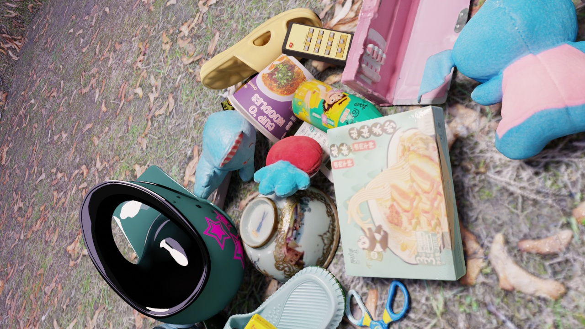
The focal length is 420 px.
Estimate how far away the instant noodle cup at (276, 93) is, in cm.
70.4
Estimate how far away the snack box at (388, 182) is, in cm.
51.2
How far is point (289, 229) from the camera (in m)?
0.577
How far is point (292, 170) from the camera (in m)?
0.582
